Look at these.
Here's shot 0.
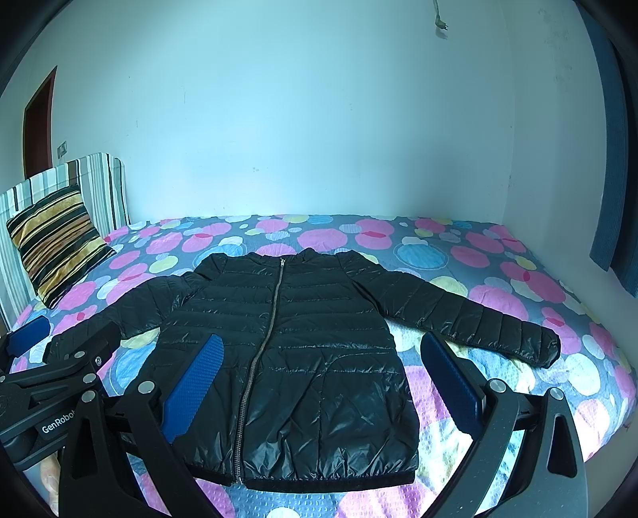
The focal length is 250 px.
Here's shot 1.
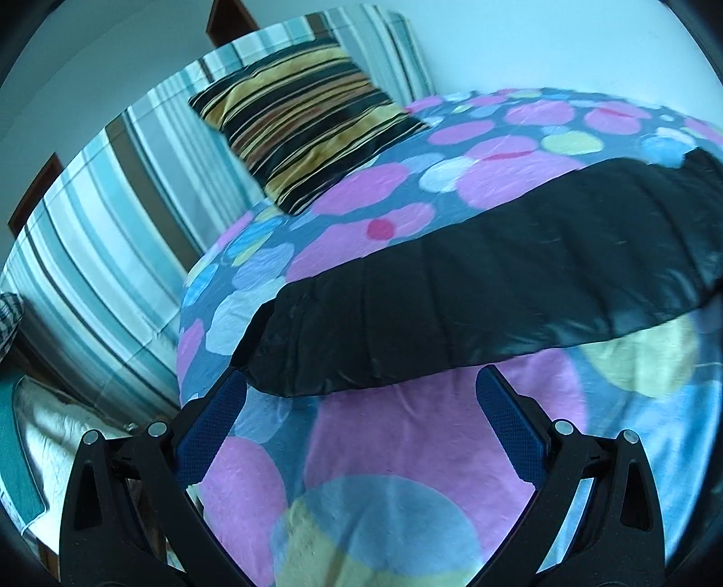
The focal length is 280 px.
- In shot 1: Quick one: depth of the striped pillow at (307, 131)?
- From where the picture was taken, the striped pillow at (307, 131) is about 48.3 cm away.
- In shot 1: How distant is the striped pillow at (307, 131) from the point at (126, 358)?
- The estimated distance from the striped pillow at (307, 131) to the point at (126, 358) is 68.5 cm.
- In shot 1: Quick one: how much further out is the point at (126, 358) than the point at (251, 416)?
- With the point at (251, 416) set to zero depth, the point at (126, 358) sits at 32.9 cm.
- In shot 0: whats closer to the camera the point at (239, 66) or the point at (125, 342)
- When the point at (239, 66) and the point at (125, 342) are compared by distance to the camera, the closer is the point at (125, 342).
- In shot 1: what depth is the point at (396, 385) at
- Relative to the camera, the point at (396, 385) sits at a depth of 15.2 cm.
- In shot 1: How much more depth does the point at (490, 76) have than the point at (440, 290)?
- Compared with the point at (440, 290), the point at (490, 76) is farther from the lens by 41.4 cm.
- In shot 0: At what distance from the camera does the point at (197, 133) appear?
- Seen from the camera, the point at (197, 133) lies at a depth of 81.5 cm.
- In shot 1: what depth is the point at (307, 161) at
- The z-distance from the camera to the point at (307, 161) is 48.9 cm.
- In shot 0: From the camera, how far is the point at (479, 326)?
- The point at (479, 326) has a depth from the camera of 38.3 cm.
